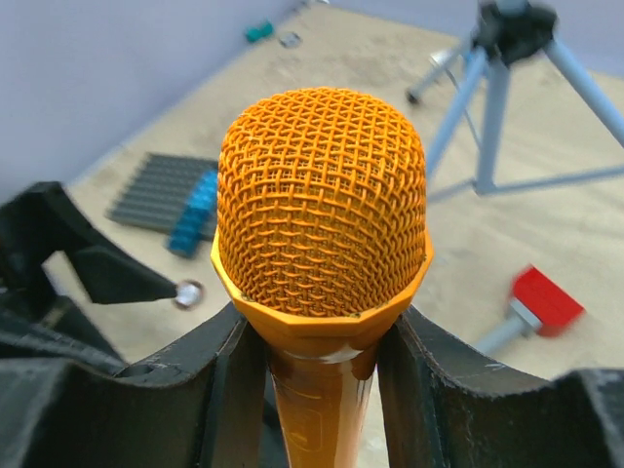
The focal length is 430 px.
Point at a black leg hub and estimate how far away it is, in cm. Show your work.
Location: (512, 36)
Edge pixels: (479, 24), (549, 42)
Size in the image = sqrt((549 - 479)**2 + (42 - 24)**2) = 72 px
Actual size ~ 5.2 cm
Distance = focal length * actual size / size in the image = 430 * 5.2 / 72 = 31.1 cm
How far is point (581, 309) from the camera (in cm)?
38.5
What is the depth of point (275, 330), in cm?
9.0
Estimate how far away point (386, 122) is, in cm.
8.1
